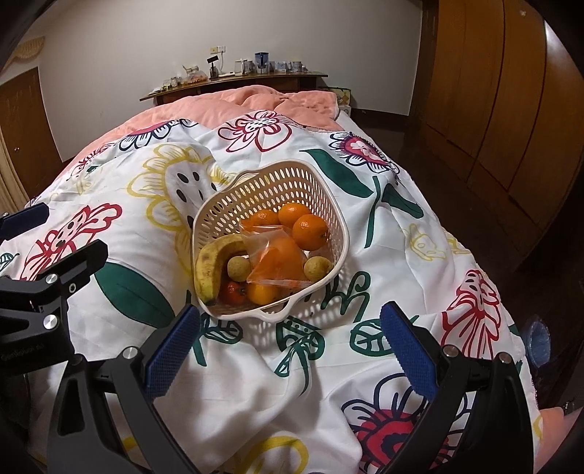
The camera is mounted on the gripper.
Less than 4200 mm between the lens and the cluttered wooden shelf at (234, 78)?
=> yep
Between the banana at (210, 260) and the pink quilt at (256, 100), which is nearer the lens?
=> the banana
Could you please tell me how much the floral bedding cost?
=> I'm afraid I can't tell the bedding's price from a photo.
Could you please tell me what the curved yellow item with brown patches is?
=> A banana
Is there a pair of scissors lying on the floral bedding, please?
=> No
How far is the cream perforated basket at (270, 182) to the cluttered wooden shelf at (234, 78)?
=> around 2255 mm
